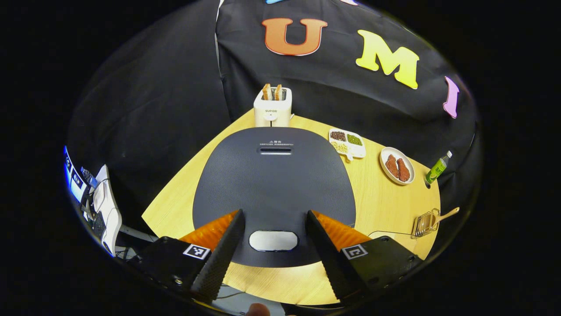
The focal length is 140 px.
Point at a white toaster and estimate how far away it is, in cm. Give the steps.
Pixel: (272, 109)
Edges: (253, 107), (291, 107)
Span in the image = 291 - 253 = 38 px
Physical span ≈ 11.0 cm
Distance from the camera = focal length · physical span / span in the image = 140 · 11.0 / 38 = 40.5 cm
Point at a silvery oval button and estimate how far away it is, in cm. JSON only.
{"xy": [273, 241], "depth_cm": 12.6}
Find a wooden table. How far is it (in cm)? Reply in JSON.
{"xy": [381, 202], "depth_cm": 31.7}
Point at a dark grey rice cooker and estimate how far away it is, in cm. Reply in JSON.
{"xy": [274, 175], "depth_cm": 17.0}
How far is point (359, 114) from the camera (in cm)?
57.8
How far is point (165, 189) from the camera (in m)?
0.323
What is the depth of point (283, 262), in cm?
11.3
